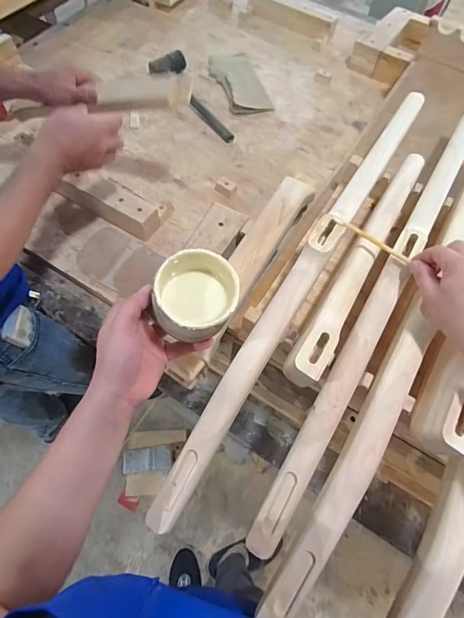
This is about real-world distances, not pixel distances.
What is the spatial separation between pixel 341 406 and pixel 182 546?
1.035 metres

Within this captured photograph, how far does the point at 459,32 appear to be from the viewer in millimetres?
797

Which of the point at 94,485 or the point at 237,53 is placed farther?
the point at 237,53

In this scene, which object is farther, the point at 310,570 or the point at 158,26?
the point at 158,26

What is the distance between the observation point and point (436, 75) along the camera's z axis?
818 mm

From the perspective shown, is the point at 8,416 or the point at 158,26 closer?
the point at 8,416

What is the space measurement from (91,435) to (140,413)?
106.9 centimetres

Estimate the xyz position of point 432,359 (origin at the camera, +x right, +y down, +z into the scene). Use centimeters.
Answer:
(24.0, 6.1, 45.4)

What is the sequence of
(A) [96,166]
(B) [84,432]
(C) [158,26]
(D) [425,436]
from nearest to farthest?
(B) [84,432], (D) [425,436], (A) [96,166], (C) [158,26]

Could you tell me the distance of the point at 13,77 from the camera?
0.653 meters

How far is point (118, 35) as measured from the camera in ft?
3.719

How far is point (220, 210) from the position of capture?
0.731 metres

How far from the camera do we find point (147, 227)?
74.8cm

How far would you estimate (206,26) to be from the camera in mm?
1152

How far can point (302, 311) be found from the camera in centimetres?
52.5

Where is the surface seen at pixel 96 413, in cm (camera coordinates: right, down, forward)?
(-12.0, 9.3, 33.5)

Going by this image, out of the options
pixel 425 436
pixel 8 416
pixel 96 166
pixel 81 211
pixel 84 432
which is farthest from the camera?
pixel 8 416

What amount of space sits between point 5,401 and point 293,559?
0.869 meters

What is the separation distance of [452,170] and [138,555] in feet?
4.157

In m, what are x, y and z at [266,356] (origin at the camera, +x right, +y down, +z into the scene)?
(0.038, 0.053, 0.419)

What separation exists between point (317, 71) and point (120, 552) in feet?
4.956

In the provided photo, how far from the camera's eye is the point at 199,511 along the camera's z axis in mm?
1220

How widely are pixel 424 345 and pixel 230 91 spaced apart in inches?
34.07
